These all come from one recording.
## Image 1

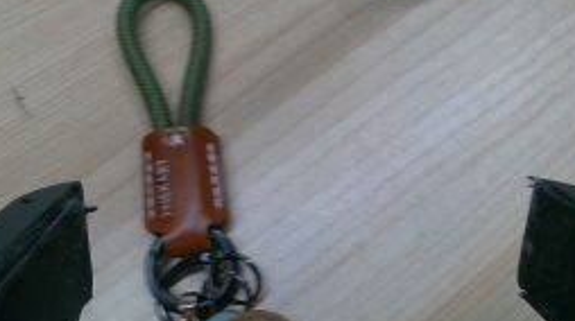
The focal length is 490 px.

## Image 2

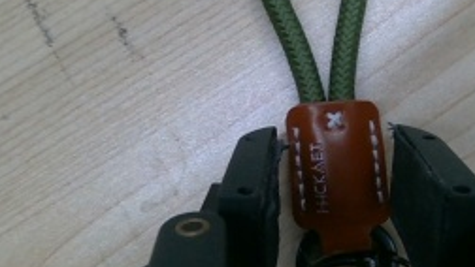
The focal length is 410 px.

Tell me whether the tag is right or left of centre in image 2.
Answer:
right
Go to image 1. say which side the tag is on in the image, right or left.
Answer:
left
